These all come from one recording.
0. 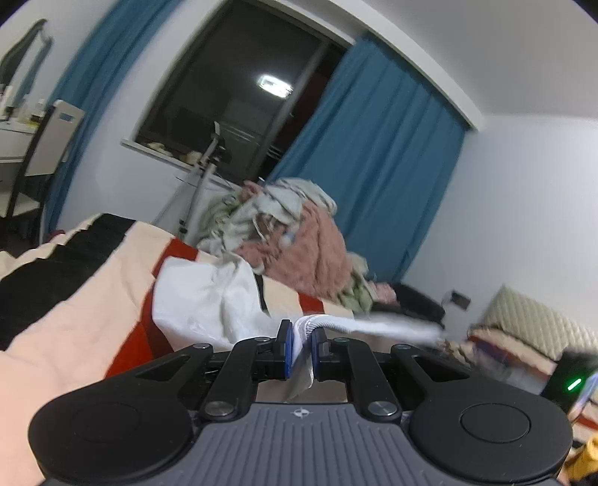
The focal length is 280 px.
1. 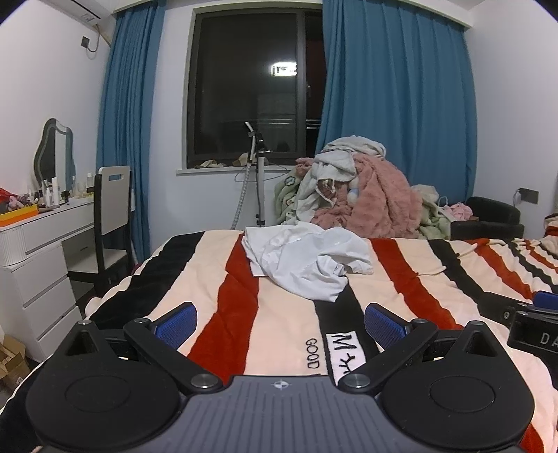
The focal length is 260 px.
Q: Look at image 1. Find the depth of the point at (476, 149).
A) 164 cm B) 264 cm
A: A) 164 cm
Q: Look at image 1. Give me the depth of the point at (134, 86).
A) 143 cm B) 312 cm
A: A) 143 cm
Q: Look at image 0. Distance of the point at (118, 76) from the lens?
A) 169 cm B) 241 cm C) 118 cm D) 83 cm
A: C) 118 cm
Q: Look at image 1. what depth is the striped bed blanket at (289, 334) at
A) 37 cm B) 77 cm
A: A) 37 cm
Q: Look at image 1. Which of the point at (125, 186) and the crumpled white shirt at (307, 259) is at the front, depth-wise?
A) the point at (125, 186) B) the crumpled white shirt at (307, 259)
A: B) the crumpled white shirt at (307, 259)
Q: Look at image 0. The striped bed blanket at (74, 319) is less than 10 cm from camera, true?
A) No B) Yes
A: A) No
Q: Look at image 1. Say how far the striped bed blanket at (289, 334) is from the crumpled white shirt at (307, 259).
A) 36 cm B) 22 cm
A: B) 22 cm
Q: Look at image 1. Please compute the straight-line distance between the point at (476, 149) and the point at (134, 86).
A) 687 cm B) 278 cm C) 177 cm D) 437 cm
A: B) 278 cm
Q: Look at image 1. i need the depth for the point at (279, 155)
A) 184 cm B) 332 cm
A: A) 184 cm
